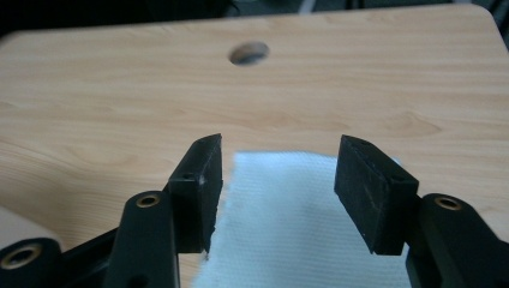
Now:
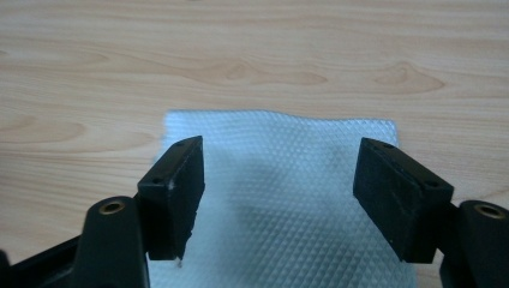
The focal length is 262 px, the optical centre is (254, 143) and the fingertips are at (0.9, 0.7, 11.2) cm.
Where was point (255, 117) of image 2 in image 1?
[297, 156]
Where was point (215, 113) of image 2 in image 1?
[269, 153]
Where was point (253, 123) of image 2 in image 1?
[297, 160]
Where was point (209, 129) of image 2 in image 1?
[265, 164]
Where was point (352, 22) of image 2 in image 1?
[368, 81]
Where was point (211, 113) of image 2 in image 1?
[266, 153]
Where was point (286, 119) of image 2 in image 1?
[319, 157]
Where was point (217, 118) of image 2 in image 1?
[271, 156]
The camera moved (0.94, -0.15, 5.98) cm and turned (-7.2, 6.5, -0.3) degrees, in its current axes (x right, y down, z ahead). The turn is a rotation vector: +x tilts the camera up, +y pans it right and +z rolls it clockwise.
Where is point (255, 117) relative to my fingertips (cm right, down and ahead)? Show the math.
Match in image 1: (297, 156)
Lens distortion: small
With the camera's turn undone = (297, 156) rotated by (7.2, -6.5, 0.3) degrees = (267, 123)
Disparity in x = 267 - 255 = 12 px
Pixels from centre = 267 - 254 = 13 px
Depth = (focal length * move right - pixels from centre * move ahead) / disparity = (262 * 0.94 - 13 * 5.98) / 12 = (246.28 - 77.74) / 12 = 168.54 / 12 = 14.0 cm
Right of the camera = (x - centre x) * depth / focal length = (255 - 254) * 14.0 / 262 = 0.1 cm
Down from the camera = (y - centre y) * depth / focal length = (117 - 143) * 14.0 / 262 = -1.4 cm
From the fingertips = (right, down, depth) - fingertips = (0.1, -1.4, 14.0) - (0.9, 0.7, 11.2) = (-0.8, -2.1, 2.8) cm
Is that point where the fingertips would close? no
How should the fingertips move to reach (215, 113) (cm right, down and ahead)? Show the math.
Match in image 1: (269, 153)
Lens distortion: small
With the camera's turn undone = (269, 153) rotated by (7.2, -6.5, 0.3) degrees = (239, 120)
Disparity in x = 239 - 215 = 24 px
Pixels from centre = 239 - 254 = -15 px
Depth = (focal length * move right - pixels from centre * move ahead) / disparity = (262 * 0.94 - (-15) * 5.98) / 24 = (246.28 - (-89.7)) / 24 = 335.98 / 24 = 14.0 cm
Right of the camera = (x - centre x) * depth / focal length = (215 - 254) * 14.0 / 262 = -2.1 cm
Down from the camera = (y - centre y) * depth / focal length = (113 - 143) * 14.0 / 262 = -1.6 cm
From the fingertips = (right, down, depth) - fingertips = (-2.1, -1.6, 14.0) - (0.9, 0.7, 11.2) = (-3.0, -2.3, 2.8) cm
Is that point where the fingertips would close? no
